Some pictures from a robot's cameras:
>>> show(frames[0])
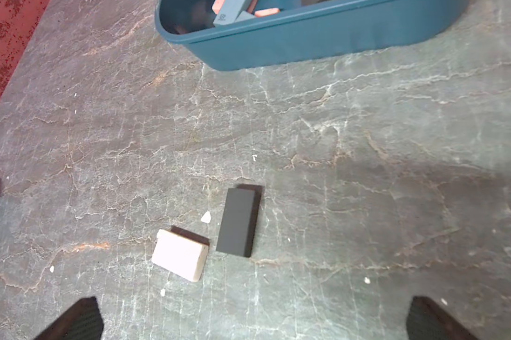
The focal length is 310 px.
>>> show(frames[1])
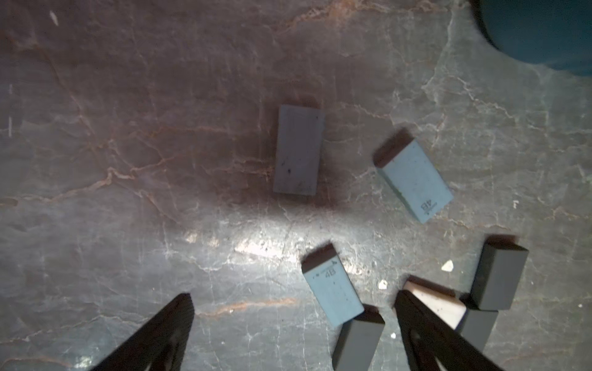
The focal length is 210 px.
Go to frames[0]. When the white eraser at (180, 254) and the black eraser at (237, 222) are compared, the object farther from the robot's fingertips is the white eraser.
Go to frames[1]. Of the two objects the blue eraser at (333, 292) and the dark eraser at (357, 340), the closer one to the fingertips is the blue eraser.
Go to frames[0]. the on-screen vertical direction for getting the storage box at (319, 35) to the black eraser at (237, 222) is down
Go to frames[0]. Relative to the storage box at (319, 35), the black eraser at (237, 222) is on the left in the image.
